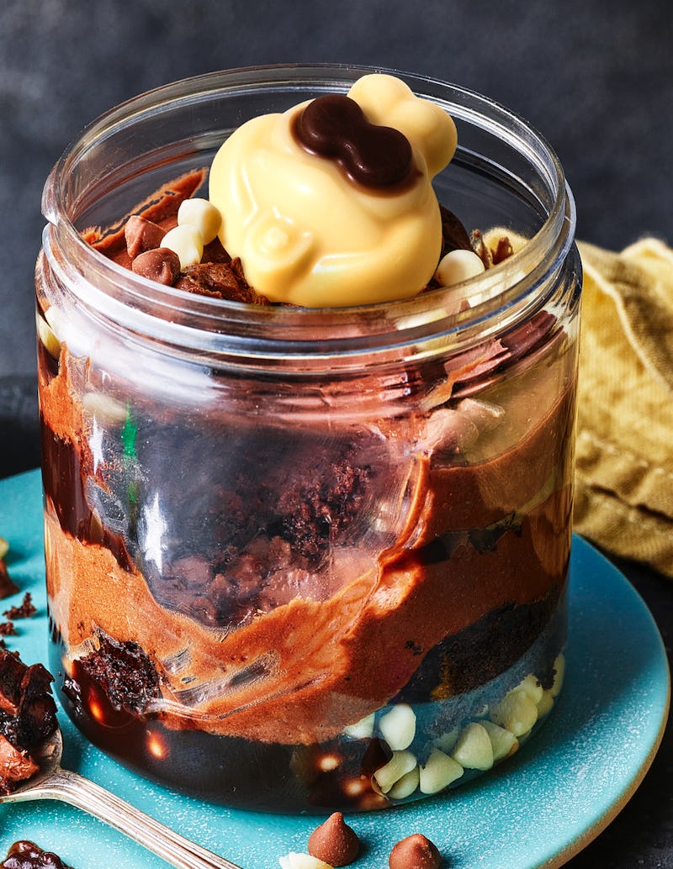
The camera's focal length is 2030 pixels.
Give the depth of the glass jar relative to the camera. roughly 326mm
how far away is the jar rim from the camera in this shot roughly 319mm
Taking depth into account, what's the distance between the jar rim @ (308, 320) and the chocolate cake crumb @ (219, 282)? roughly 29mm
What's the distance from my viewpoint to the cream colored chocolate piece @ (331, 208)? roughly 333mm
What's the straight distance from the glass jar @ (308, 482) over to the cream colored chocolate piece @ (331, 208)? roughly 46mm
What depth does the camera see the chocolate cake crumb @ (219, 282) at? roughly 342mm
